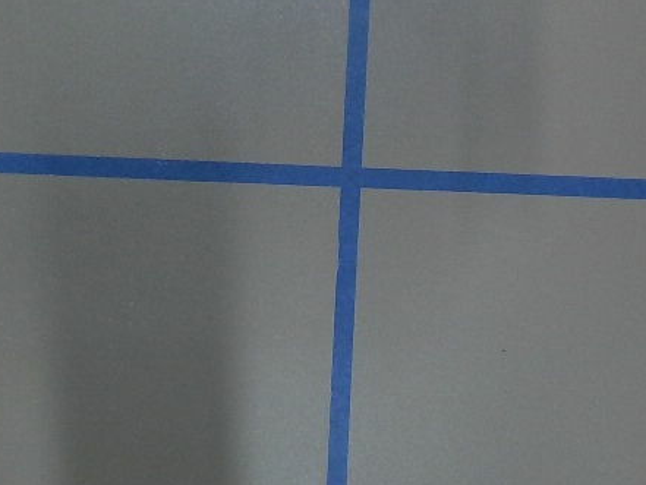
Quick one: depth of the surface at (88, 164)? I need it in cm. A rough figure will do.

34 cm.

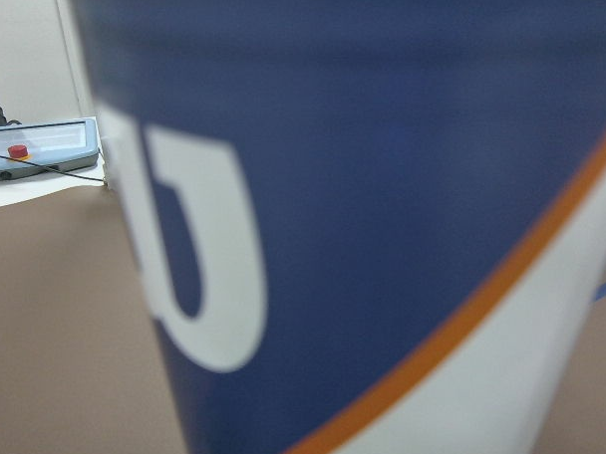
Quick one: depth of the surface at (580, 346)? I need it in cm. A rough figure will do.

32 cm.

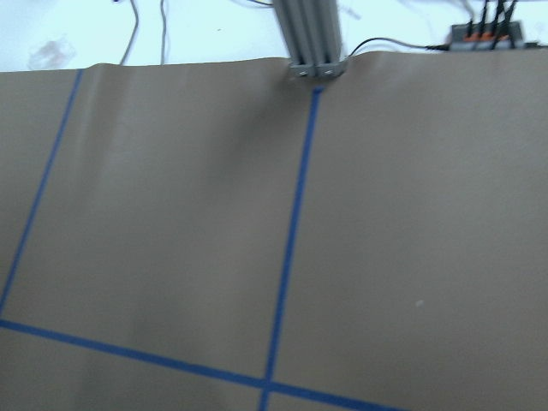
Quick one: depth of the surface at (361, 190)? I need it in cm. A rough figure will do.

46 cm.

